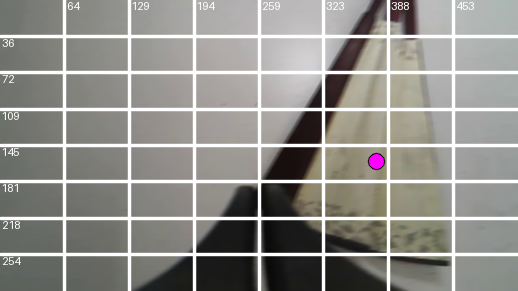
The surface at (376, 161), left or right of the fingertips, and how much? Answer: right by 0.099 metres
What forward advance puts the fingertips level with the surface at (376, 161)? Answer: 0.164 metres
